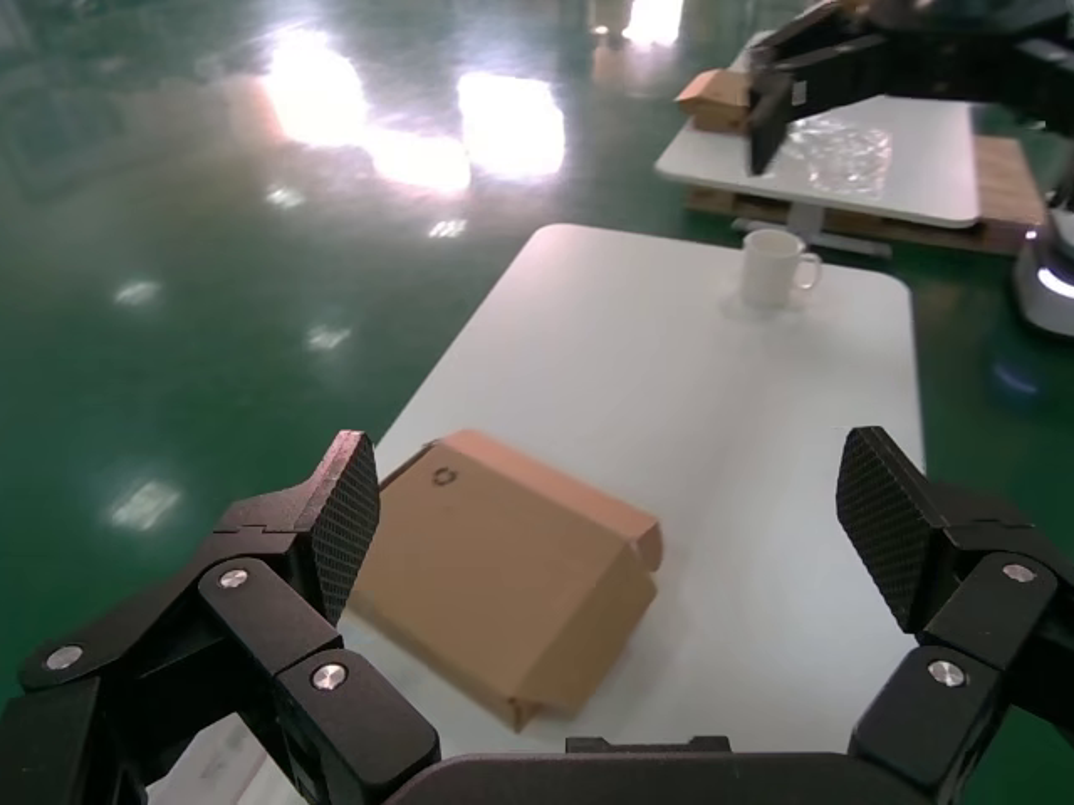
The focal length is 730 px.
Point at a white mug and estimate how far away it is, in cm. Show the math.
Pixel: (772, 250)
Endpoints: (781, 230), (781, 306)
Span in the image = 306 − 230 = 76 px
Physical span ≈ 10.1 cm
Depth = focal length × physical span / span in the image = 730 × 10.1 / 76 = 97.0 cm
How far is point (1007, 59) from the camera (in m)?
0.276
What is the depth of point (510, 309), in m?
1.021
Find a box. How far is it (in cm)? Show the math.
Pixel: (505, 587)
Endpoints: (440, 671), (559, 471)
Span in the image = √((559 − 440)² + (671 − 471)²) = 233 px
Physical span ≈ 21.4 cm
Depth = focal length × physical span / span in the image = 730 × 21.4 / 233 = 67.0 cm
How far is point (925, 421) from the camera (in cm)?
79.1
